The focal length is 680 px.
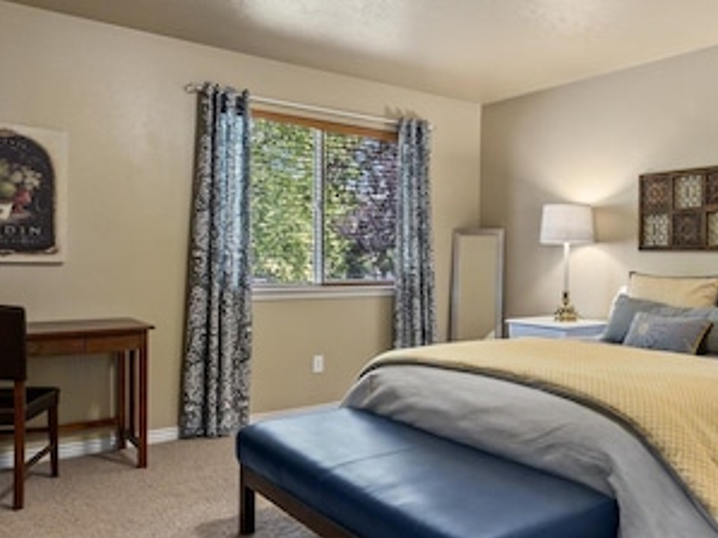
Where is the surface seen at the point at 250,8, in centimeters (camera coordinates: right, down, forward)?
(-53, -139, 378)

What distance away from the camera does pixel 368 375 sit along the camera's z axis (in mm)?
3149

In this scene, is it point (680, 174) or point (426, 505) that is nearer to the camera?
point (426, 505)

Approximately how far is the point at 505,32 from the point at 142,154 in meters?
2.29

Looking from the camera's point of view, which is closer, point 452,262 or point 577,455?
point 577,455

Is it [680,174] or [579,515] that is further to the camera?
[680,174]

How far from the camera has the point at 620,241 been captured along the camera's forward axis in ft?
14.6

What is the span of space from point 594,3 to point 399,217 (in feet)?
7.48

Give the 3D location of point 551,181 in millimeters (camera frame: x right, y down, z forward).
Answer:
(1496, -676, 5007)

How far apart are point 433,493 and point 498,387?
651 mm

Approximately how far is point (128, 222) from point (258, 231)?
811 millimetres

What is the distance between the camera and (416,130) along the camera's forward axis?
5182 mm

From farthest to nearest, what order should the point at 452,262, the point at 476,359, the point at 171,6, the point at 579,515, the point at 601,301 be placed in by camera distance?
the point at 452,262
the point at 601,301
the point at 171,6
the point at 476,359
the point at 579,515

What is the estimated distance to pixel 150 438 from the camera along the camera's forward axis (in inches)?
175

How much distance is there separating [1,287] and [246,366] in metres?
1.38

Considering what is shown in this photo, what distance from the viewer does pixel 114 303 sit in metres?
4.34

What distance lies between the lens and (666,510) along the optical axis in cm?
184

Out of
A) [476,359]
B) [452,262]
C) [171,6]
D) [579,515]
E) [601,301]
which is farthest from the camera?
[452,262]

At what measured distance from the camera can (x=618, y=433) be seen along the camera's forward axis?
1.98 meters

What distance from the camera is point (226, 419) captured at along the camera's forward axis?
14.9 ft

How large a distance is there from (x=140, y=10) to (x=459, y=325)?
3.04 metres

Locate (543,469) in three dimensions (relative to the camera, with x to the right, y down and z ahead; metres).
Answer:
(0.60, 0.64, 2.09)

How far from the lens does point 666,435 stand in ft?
6.30
